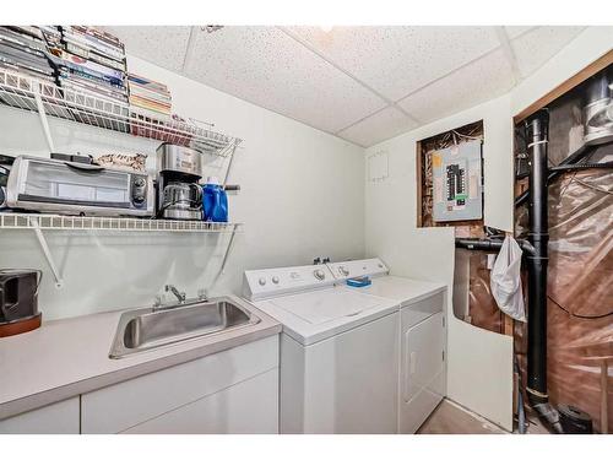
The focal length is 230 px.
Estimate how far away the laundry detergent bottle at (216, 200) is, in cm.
130.3
